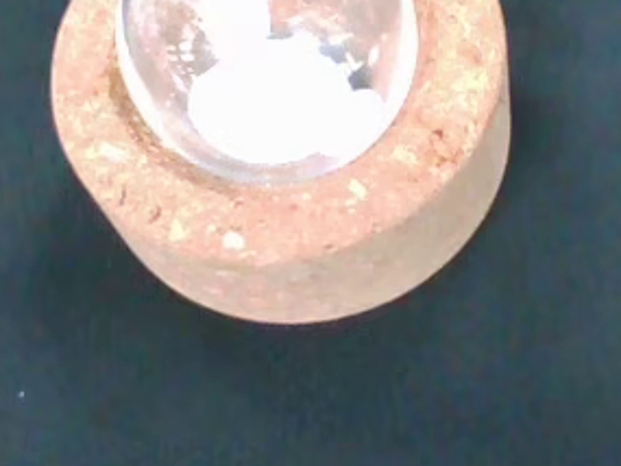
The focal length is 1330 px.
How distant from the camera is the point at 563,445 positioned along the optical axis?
0.222 m

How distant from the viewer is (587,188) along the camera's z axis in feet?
0.792

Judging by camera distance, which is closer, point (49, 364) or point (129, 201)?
point (129, 201)

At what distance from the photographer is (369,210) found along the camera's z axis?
214 mm

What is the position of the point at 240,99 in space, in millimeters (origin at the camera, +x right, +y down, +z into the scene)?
(-11, -21, 213)

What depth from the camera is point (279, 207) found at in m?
0.216

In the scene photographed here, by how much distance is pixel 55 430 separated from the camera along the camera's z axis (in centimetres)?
23.8

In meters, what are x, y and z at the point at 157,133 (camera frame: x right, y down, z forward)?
(-0.025, -0.016, 0.223)

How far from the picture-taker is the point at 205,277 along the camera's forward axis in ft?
0.741

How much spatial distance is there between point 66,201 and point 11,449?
0.160 ft

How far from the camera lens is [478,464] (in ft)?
0.730

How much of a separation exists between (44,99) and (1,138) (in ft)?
0.038

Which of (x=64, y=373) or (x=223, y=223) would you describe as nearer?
(x=223, y=223)

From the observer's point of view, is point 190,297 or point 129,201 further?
point 190,297

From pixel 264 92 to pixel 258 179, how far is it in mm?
14

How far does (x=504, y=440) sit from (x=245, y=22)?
8.2 centimetres

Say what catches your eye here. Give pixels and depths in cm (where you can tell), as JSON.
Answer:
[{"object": "flask", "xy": [262, 53], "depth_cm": 20.9}, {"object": "cork ring", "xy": [441, 157]}]

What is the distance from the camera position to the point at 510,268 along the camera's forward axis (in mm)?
237
